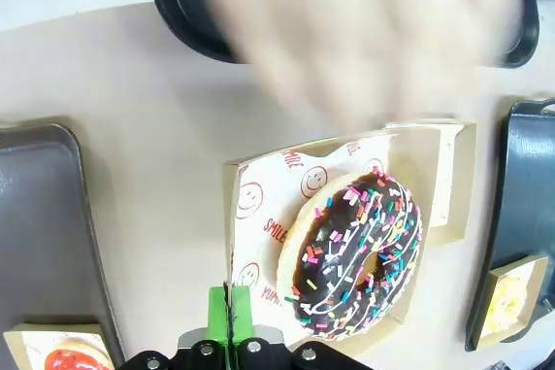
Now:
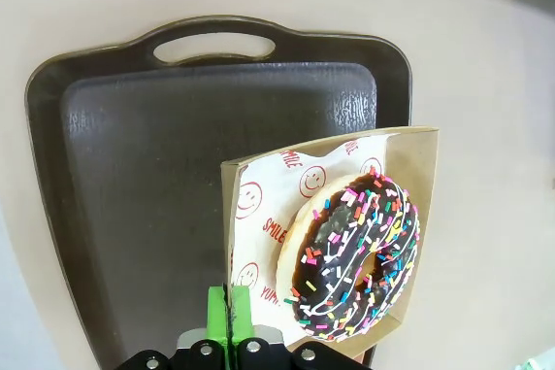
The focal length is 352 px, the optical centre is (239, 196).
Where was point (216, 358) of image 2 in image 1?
on the gripper
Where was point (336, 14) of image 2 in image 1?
[41, 104]
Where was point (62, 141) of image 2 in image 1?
out of view
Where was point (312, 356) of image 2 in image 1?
on the gripper
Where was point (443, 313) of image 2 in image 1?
hidden
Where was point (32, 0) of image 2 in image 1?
out of view
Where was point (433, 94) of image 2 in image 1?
[133, 155]
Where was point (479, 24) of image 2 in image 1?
[185, 77]
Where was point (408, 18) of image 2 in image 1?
[101, 93]
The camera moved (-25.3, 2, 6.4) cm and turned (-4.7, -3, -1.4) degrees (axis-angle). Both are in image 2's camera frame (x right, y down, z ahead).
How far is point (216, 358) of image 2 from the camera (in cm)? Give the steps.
Match in image 1: it moves with the camera, so can't triangulate
Depth: about 9.6 cm
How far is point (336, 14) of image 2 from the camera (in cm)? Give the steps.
Match in image 1: (41, 104)
Lens distortion: too large to triangulate
Depth: about 24.1 cm
